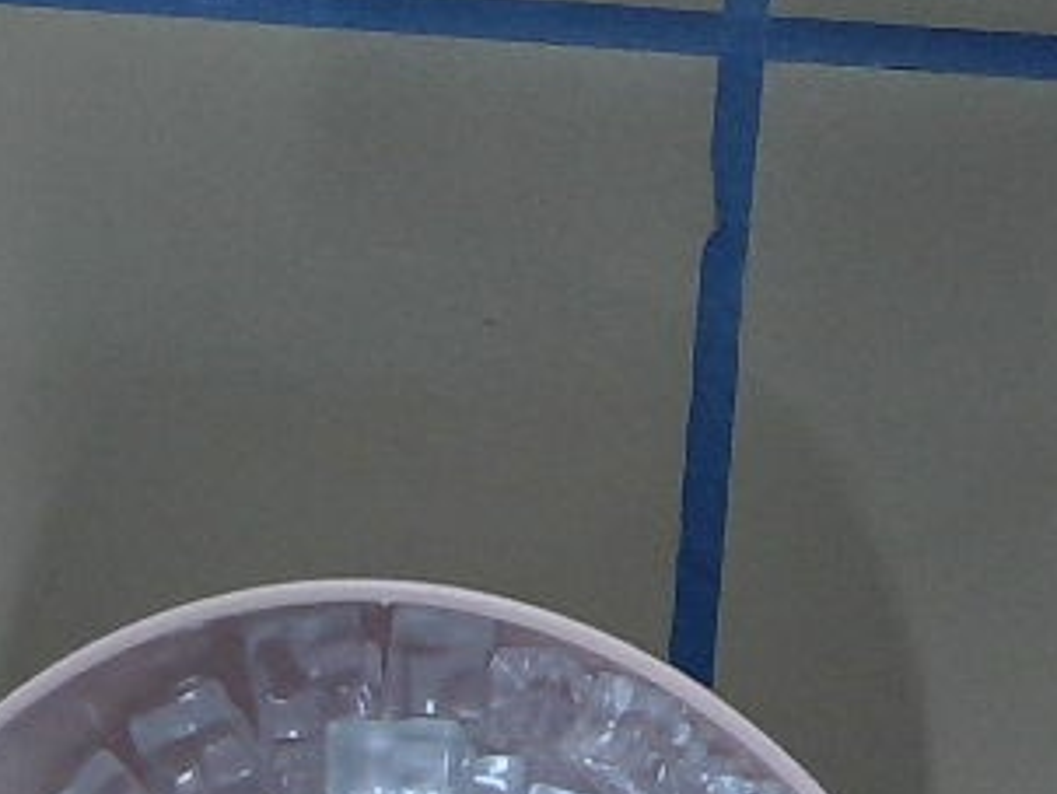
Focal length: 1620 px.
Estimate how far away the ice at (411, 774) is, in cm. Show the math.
Physical size ≈ 2.5 cm
Edges: (327, 774), (463, 774)
Size in the image = 463 - 327 = 136 px
Distance = focal length × physical size / size in the image = 1620 × 2.5 / 136 = 29.8 cm
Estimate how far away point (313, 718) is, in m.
0.306
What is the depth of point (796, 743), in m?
0.352
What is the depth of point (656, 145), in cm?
36.3
